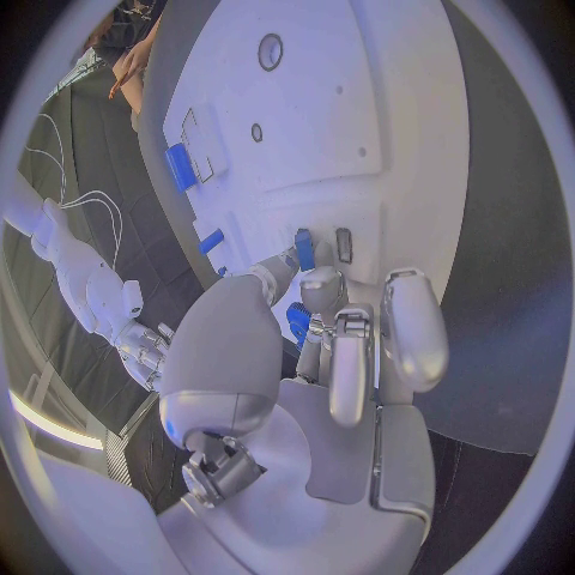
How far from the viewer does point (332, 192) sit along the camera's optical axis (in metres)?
0.106

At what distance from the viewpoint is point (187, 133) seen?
14.4 centimetres

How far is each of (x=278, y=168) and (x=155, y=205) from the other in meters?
1.080

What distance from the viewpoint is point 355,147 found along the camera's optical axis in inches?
2.98

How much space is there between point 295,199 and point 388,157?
7.8 cm

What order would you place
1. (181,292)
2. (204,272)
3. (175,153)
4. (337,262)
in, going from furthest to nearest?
(181,292) > (204,272) > (175,153) > (337,262)

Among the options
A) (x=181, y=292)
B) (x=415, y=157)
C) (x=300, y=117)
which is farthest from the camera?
(x=181, y=292)

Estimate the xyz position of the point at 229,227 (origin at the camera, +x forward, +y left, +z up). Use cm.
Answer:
(20.4, 8.2, 6.6)

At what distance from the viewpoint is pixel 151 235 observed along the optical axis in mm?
766

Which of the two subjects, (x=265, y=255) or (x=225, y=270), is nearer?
(x=265, y=255)

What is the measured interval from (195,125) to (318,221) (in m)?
0.160

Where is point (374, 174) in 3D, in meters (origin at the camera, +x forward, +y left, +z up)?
(0.081, -0.051, 0.055)

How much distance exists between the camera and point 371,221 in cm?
9.3

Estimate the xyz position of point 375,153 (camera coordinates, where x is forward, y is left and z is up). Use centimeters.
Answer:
(7.0, -4.7, 5.9)

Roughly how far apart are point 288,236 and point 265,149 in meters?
0.066

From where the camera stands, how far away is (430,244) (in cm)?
8.0

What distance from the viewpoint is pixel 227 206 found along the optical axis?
19.9cm

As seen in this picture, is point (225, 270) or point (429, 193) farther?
point (225, 270)

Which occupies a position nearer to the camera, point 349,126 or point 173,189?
point 349,126

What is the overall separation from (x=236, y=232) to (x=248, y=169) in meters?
0.085

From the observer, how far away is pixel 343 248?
11.8cm

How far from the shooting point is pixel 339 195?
104mm

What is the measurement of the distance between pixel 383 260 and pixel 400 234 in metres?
0.022
